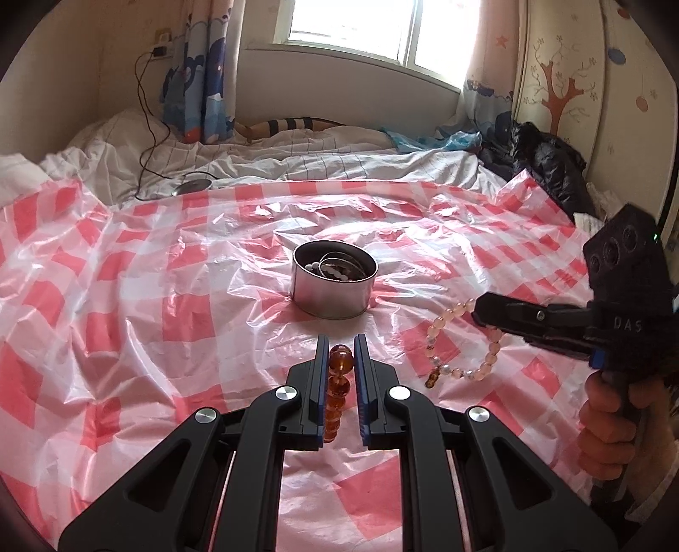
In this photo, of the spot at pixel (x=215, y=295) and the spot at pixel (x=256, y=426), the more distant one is the spot at pixel (x=215, y=295).
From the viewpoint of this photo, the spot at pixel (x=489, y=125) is 1.015 meters away.
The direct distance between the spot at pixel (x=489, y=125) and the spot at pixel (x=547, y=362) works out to 1.292 meters.
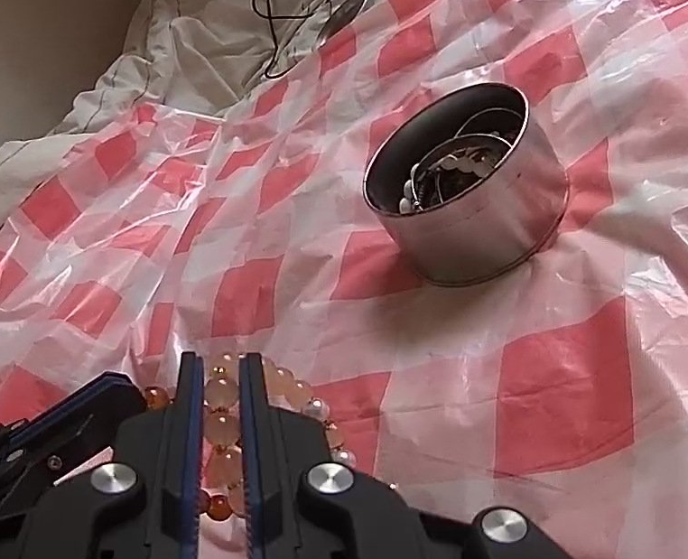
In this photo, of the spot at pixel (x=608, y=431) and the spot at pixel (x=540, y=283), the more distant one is the spot at pixel (x=540, y=283).
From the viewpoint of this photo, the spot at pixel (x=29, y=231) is 0.494 meters away.
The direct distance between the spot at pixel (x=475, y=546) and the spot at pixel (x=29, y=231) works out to 0.546 meters.
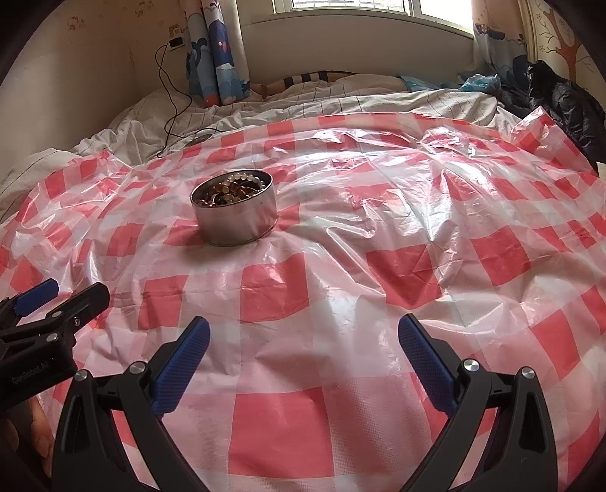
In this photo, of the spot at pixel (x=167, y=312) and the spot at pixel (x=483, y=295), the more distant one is the spot at pixel (x=167, y=312).
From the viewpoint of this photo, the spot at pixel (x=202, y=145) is 0.486 meters away.
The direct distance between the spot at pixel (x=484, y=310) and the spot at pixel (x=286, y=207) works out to 0.230 meters.
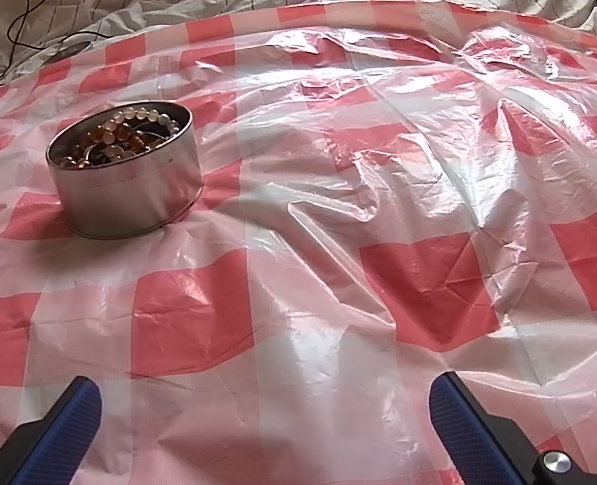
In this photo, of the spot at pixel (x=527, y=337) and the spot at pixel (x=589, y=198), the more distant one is the spot at pixel (x=589, y=198).
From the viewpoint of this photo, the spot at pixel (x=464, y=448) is 0.084 meters away.
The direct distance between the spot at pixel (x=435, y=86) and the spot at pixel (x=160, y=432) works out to 0.328 meters.
